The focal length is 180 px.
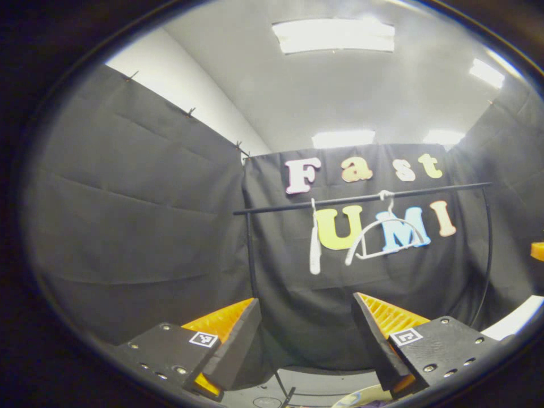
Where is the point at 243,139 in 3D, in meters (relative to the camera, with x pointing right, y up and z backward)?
(-0.397, 0.954, -2.217)

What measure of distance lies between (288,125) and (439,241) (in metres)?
2.711

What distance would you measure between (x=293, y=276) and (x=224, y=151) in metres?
1.167

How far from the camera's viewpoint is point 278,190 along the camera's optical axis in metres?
1.358

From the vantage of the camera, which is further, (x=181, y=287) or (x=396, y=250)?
(x=396, y=250)

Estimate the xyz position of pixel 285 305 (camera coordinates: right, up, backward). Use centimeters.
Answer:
(6.1, -70.2, -94.9)

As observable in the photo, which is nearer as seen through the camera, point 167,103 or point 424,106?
point 167,103

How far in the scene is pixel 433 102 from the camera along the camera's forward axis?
4.874 feet

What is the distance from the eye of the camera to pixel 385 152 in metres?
1.271

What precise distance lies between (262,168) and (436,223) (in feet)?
4.748

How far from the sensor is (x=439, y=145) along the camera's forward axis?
1107 mm

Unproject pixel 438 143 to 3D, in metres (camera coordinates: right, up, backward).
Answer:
(1.624, 0.721, -1.136)

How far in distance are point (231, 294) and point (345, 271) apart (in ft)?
2.383

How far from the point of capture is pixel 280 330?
88.1 centimetres

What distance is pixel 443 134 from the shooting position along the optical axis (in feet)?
6.992

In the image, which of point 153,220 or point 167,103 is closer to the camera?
point 153,220

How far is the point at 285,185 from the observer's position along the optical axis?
4.465 feet

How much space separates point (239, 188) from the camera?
140.9cm

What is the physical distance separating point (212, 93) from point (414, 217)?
230.5 cm

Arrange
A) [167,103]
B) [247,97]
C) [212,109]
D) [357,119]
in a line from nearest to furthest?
[167,103] < [212,109] < [247,97] < [357,119]

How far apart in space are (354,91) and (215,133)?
190.2 cm

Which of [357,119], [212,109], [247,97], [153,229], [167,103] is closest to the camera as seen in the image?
[153,229]

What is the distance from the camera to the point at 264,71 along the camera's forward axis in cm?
151.7
